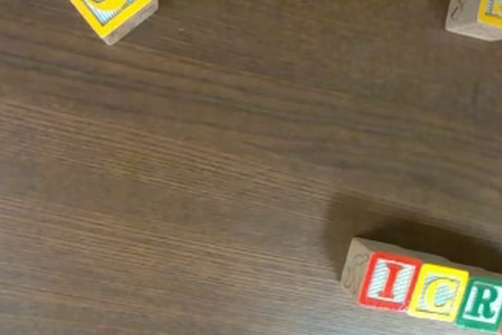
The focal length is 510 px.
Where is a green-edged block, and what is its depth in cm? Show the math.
Location: (488, 292)
Endpoints: (476, 330), (493, 280)
Span in the image = sqrt((493 - 476)^2 + (330 - 280)^2) = 53 px
Real span ≈ 3.0 cm
Depth = focal length * real span / span in the image = 510 * 3.0 / 53 = 28.9 cm
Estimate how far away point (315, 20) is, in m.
0.256
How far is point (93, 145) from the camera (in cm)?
24.6
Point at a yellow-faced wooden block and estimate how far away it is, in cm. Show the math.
Location: (440, 284)
Endpoints: (432, 319), (445, 268)
Span in the image = sqrt((445 - 432)^2 + (319 - 268)^2) = 53 px
Real span ≈ 3.0 cm
Depth = focal length * real span / span in the image = 510 * 3.0 / 53 = 28.9 cm
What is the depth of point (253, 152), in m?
0.264
